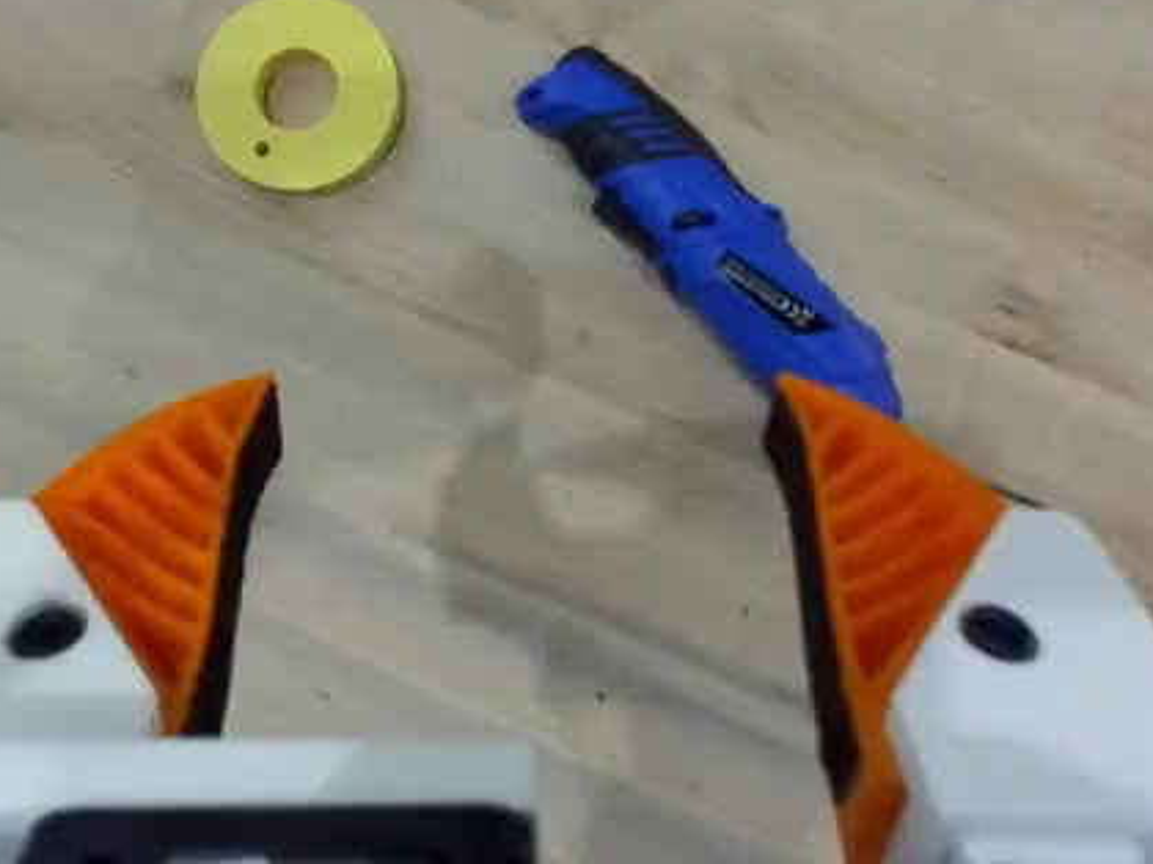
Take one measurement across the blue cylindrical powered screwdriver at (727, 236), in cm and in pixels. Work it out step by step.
Actual size ≈ 5.3 cm
Edges: (669, 290), (764, 202)
Size in the image = √((764 - 669)² + (290 - 202)²) = 129 px
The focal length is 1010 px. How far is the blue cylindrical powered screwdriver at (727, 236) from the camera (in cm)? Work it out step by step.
Depth = focal length · actual size / size in the image = 1010 · 5.3 / 129 = 41.5 cm
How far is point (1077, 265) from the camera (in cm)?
43.9
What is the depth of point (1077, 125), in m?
0.44
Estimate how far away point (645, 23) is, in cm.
45.3
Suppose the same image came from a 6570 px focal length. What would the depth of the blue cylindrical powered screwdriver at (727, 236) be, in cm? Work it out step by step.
Depth = focal length · actual size / size in the image = 6570 · 5.3 / 129 = 269.9 cm
